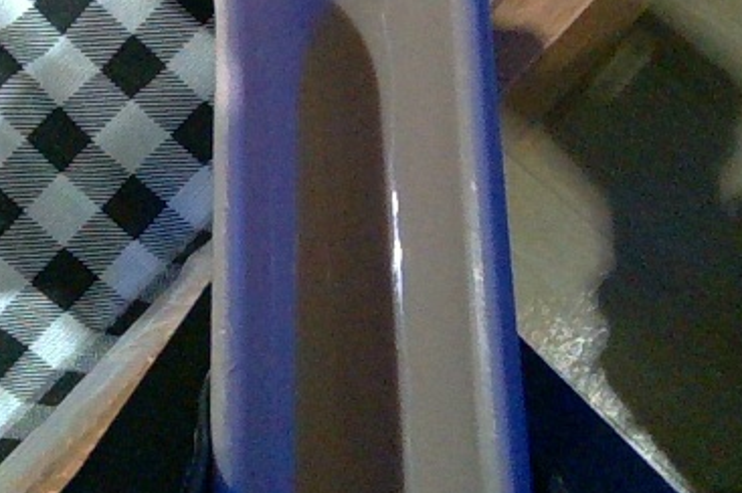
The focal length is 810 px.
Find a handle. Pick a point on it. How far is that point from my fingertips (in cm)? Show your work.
Where the fingertips would meet: at (337, 300), depth ≈ 10.2 cm
Handle: at (373, 451), depth ≈ 8.2 cm
Forward = object depth − fingertip depth = 8.2 − 10.2 = -2.0 cm
Right of the fingertips ≈ 0.2 cm
Down from the fingertips ≈ 1.2 cm
Total distance = √(forward² + right² + down²) = √((-2.0)² + 0.2² + 1.2²) = 2.3 cm
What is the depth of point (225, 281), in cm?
7.8
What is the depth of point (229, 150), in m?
0.08
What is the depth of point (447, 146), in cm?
8.0
